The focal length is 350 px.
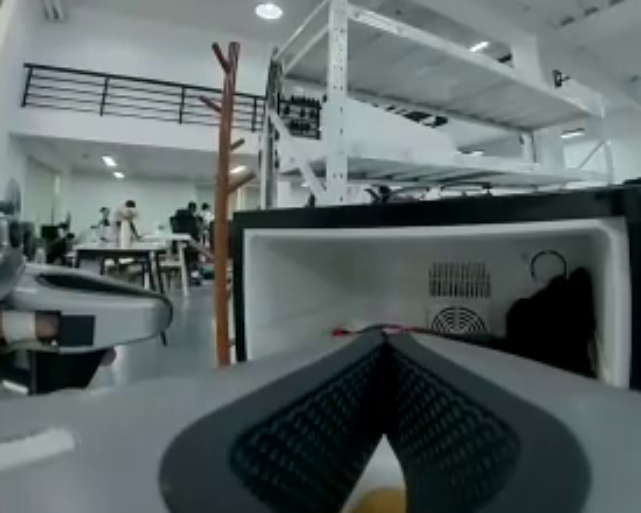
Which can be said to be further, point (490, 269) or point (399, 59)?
point (399, 59)

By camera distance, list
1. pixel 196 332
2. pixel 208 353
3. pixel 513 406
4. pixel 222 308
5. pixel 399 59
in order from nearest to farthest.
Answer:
pixel 513 406 < pixel 222 308 < pixel 399 59 < pixel 208 353 < pixel 196 332

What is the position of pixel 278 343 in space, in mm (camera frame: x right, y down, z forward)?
(-53, 109, 457)

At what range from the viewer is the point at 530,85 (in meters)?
1.281

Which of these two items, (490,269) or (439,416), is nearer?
(439,416)

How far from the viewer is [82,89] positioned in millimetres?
5422

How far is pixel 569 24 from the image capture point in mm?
2108

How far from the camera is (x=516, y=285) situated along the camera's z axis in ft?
1.368

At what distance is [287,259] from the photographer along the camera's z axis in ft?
1.514

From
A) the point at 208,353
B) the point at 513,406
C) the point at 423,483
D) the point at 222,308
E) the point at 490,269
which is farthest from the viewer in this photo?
the point at 208,353

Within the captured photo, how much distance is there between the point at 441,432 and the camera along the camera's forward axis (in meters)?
0.088

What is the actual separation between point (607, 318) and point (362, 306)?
37.8cm

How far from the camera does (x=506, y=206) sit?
0.233m

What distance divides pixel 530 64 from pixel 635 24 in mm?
1173

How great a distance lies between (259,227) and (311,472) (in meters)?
0.330

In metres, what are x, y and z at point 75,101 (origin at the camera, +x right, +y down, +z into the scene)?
(-4.444, -2.420, 5.393)

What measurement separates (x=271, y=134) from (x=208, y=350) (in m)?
1.881

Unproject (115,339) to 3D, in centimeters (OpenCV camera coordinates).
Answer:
(-12.8, 5.6, 21.9)

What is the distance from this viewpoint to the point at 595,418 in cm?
5.8

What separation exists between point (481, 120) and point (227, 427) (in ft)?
7.705

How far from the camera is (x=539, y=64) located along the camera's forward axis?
2043mm

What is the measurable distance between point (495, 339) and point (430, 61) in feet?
3.780
